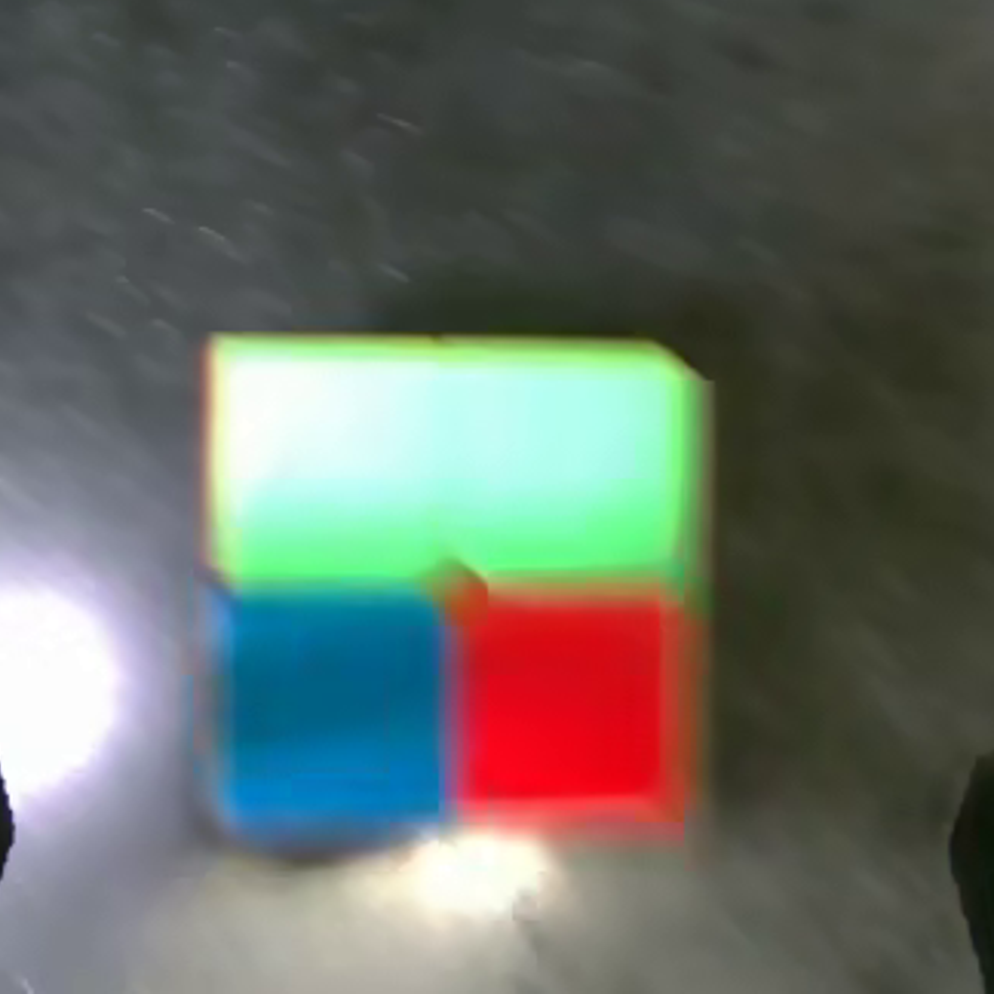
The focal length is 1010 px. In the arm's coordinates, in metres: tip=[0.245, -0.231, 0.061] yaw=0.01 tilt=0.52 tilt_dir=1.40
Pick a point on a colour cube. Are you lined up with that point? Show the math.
Colour cube: pixel (458, 489)
Going straight down, the gripper lands at: (481, 747)
Offset right in the picture ≈ -0.004 m
Offset up in the picture ≈ 0.026 m
Picture right, in the arm's axes = (cos(yaw), sin(yaw)) = (cos(0.01), sin(0.01)) = (1.000, 0.010)
Picture up, in the arm's axes = (-sin(yaw), cos(yaw)) = (-0.010, 1.000)
Move = offset right × picture right + offset up × picture up = -0.004 × (1.000, 0.010) + 0.026 × (-0.010, 1.000) = (-0.004, 0.026) m
Goal = tip + move = (0.245, -0.231) + (-0.004, 0.026) = (0.241, -0.205) m
Length of the move = √((-0.004)² + 0.026²) = 0.026 m
Lined up (within 0.02 m)? 0.026 ≥ 0.02, so no
